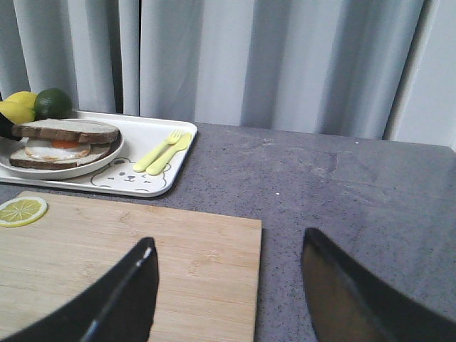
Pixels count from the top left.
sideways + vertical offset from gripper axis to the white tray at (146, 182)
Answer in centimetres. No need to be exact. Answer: Shift 13 centimetres to the left and 15 centimetres down.
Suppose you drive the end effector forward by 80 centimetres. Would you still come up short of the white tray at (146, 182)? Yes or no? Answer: no
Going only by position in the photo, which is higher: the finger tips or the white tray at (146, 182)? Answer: In the photo, the white tray at (146, 182) appears higher than the finger tips.
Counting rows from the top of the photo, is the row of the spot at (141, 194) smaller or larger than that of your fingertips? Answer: The row number is smaller for the spot at (141, 194).
